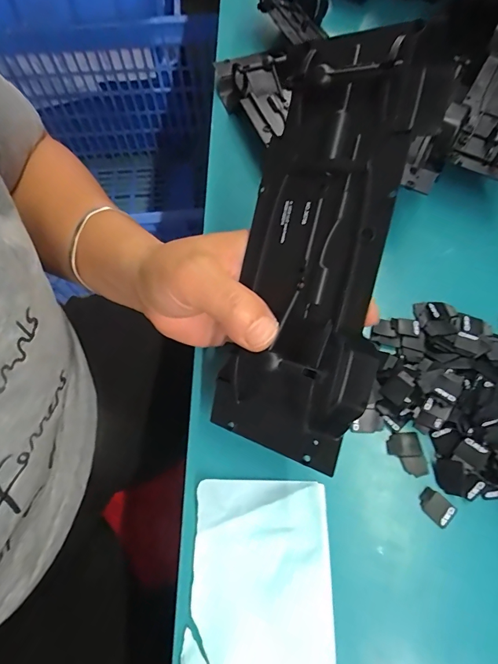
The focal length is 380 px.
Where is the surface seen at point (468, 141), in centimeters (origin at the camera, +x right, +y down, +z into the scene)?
(16.1, -14.0, 28.1)

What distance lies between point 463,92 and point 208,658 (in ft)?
1.422

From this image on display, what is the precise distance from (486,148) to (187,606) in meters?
0.349

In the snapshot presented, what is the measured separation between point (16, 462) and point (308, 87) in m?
0.241

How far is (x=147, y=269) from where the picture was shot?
0.204 metres

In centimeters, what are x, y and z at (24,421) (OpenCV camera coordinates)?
(-12.2, 4.9, 20.8)

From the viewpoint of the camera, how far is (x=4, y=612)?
0.274 metres

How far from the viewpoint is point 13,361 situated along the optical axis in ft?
0.633

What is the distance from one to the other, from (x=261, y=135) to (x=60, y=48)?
0.949 metres

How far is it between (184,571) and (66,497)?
15.4 centimetres

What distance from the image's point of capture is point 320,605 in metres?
0.186

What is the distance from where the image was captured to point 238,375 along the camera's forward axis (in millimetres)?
191

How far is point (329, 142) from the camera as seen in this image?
0.168 meters

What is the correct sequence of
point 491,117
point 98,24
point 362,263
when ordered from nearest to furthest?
point 362,263
point 491,117
point 98,24

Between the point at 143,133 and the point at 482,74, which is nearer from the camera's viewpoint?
the point at 482,74

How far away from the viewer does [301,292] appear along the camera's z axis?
0.179 meters

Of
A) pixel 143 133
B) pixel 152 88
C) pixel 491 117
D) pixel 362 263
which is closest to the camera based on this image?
pixel 362 263

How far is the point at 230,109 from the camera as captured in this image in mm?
338

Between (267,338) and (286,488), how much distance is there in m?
0.096

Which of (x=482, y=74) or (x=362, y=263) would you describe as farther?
(x=482, y=74)

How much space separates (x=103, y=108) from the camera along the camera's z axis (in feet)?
3.526

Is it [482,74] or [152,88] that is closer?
[482,74]

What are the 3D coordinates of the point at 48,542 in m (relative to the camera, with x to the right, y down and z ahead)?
(-0.154, 0.161, 0.293)
